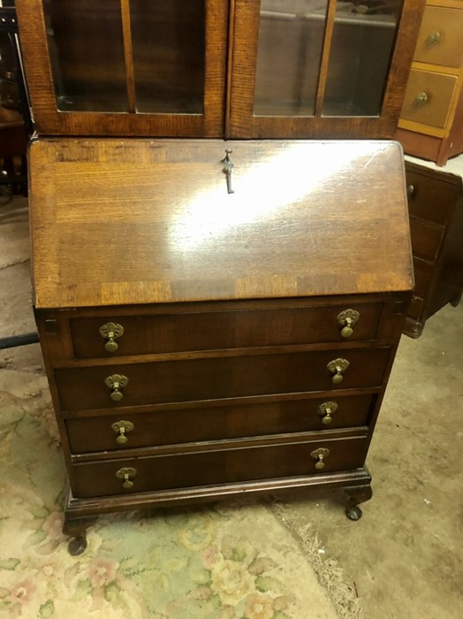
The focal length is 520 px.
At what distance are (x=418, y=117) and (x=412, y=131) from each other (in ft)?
0.19

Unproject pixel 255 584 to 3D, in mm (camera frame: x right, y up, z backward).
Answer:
(66, -742, -1396)

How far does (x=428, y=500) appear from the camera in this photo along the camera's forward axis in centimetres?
165

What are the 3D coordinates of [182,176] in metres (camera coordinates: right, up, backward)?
(-0.10, 0.28, -1.11)

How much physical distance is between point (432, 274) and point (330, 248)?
121 centimetres

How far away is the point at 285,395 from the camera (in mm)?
1280

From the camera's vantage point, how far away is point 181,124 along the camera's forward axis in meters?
1.10

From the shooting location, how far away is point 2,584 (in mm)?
1362

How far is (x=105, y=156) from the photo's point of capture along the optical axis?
1.08 meters

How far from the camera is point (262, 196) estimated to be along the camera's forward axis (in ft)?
3.72

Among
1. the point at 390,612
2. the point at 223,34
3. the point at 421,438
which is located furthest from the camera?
the point at 421,438

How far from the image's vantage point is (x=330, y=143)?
3.84ft

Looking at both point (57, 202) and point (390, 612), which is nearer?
point (57, 202)

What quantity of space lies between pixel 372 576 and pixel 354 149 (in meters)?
1.14

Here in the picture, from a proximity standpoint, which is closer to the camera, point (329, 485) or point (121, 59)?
point (121, 59)

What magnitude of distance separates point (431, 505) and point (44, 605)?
3.81 ft

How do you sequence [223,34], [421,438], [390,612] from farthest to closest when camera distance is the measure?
[421,438] > [390,612] > [223,34]

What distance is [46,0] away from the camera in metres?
0.99

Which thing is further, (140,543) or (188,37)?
(140,543)

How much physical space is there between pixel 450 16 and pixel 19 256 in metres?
2.21

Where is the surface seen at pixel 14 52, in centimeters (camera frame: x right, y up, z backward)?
(-94, 111, -224)

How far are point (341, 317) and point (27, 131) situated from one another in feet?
4.88

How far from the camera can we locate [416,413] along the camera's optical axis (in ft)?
6.45
